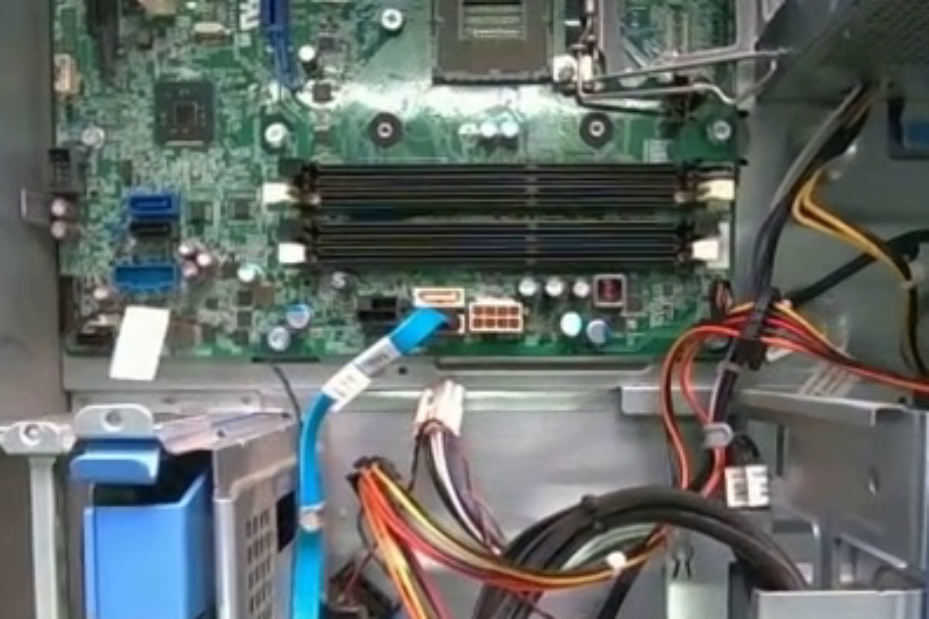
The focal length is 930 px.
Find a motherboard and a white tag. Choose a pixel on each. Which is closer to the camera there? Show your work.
Motherboard: pixel (367, 85), depth ~ 33.1 cm
White tag: pixel (144, 324), depth ~ 28.4 cm
Comparison: 28.4 < 33.1
Closer to the camera: white tag
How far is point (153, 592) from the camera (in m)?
0.201
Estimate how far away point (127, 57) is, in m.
0.331
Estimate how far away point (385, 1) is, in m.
0.328
